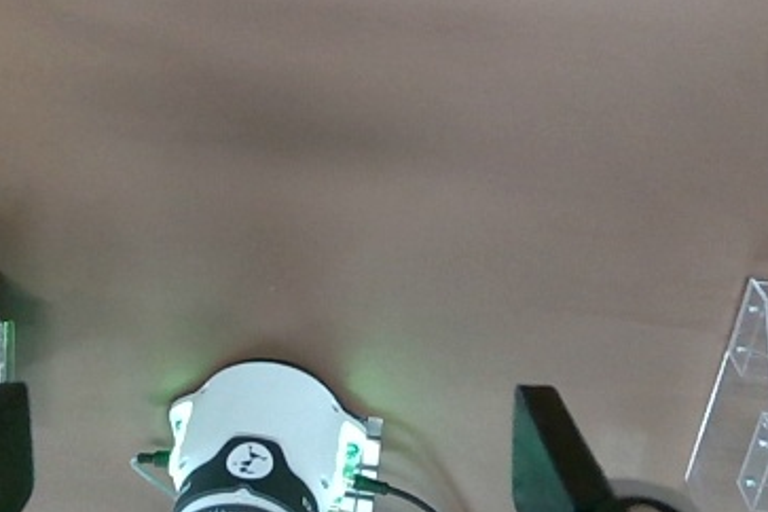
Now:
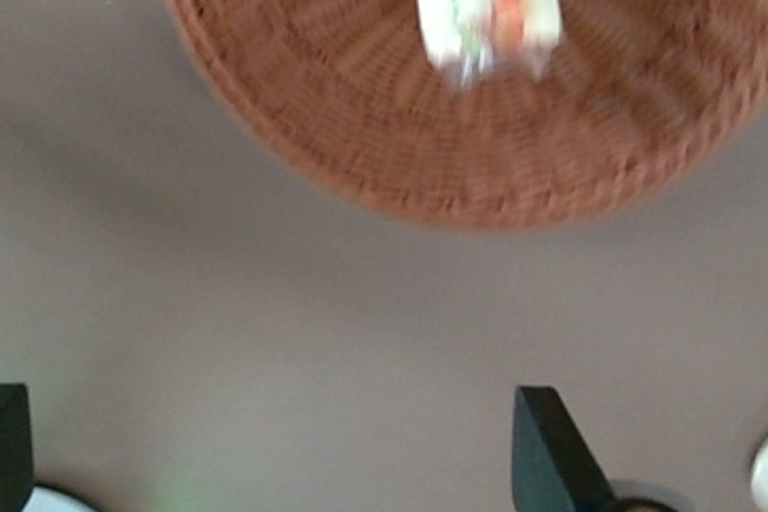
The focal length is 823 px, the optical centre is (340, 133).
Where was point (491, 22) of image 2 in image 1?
out of view
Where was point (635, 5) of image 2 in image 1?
out of view
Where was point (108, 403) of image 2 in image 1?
[274, 258]
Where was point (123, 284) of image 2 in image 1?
[251, 143]
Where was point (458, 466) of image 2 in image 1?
[564, 189]
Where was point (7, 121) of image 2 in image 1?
[123, 42]
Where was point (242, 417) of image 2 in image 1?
[381, 223]
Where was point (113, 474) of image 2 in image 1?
[298, 326]
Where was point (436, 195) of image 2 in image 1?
out of view
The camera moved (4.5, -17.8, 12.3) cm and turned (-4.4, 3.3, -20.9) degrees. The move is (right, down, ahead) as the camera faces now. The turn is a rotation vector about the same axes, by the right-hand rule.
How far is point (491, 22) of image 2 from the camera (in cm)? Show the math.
Same point in image 1: out of view, so can't triangulate
Depth by eye ≈ 29.7 cm
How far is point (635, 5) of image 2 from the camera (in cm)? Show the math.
Same point in image 1: out of view, so can't triangulate
Depth by eye ≈ 40.0 cm
